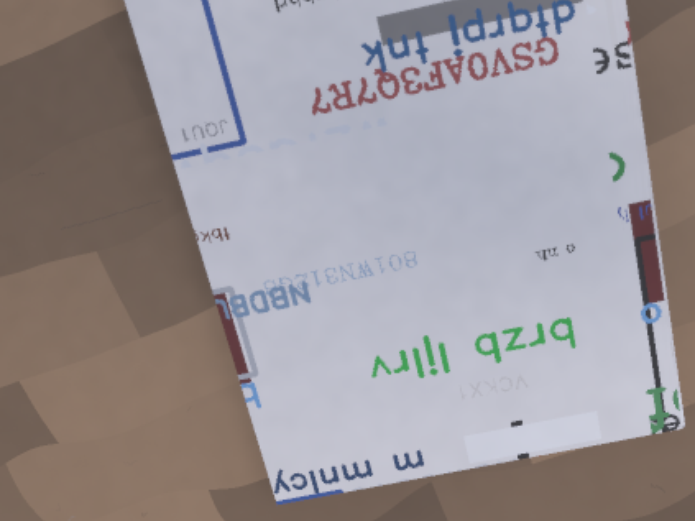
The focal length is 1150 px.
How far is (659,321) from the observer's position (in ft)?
1.006

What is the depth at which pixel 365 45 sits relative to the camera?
0.927 ft

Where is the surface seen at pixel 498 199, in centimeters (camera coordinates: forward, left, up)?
(29.6, -3.9, 1.6)

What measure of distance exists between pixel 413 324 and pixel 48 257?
0.331 ft

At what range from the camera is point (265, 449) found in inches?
12.80

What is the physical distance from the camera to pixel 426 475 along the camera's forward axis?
1.071ft

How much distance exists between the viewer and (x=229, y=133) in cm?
29.2

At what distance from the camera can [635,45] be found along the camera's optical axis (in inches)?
11.42

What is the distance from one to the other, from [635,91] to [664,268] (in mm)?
54

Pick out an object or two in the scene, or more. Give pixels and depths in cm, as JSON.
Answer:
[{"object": "book", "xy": [408, 168], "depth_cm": 29.4}]

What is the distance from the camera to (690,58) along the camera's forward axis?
291mm

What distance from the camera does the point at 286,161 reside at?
0.294m

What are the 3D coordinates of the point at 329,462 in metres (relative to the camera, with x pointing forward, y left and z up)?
(0.326, 0.005, -0.057)
